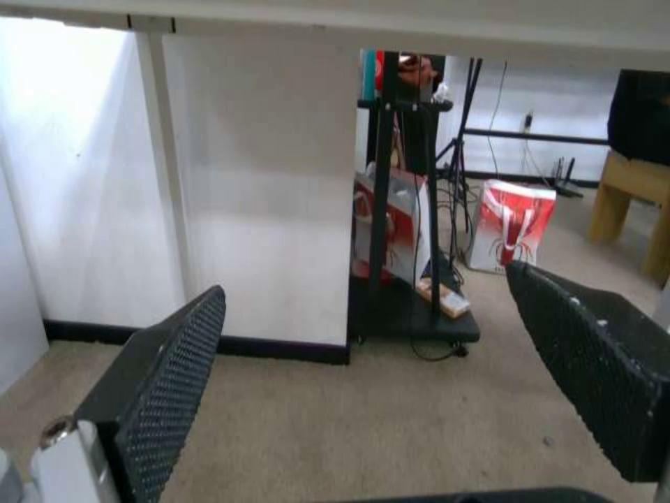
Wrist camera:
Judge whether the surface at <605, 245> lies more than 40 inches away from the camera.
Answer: yes
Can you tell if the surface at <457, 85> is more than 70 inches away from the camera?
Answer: yes
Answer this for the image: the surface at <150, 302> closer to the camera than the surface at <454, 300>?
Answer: yes
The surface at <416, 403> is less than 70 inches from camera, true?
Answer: yes
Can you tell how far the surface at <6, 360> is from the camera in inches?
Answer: 35.4
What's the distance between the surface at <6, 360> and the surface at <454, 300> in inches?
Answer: 51.8
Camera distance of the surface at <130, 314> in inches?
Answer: 40.2
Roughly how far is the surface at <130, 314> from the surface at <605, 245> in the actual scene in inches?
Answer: 94.3
